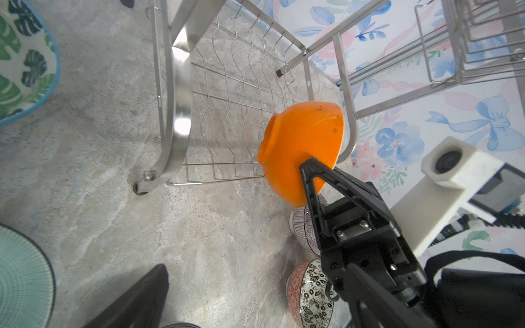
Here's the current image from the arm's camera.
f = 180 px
Distance from the fingertips to the orange bowl at pixel (303, 133): 12 cm.
